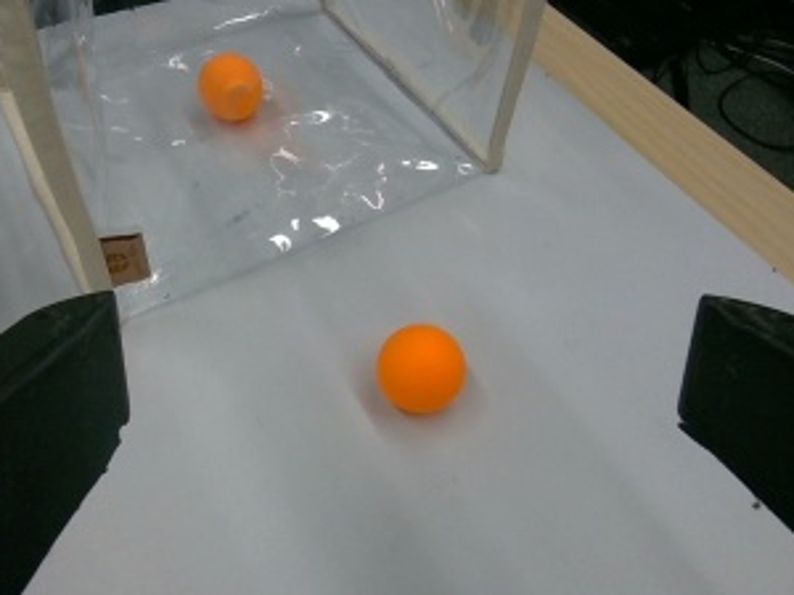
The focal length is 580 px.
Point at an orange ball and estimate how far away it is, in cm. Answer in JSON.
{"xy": [422, 363], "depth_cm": 24.7}
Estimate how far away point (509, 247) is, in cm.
32.9
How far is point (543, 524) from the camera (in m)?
0.24
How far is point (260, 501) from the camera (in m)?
0.24
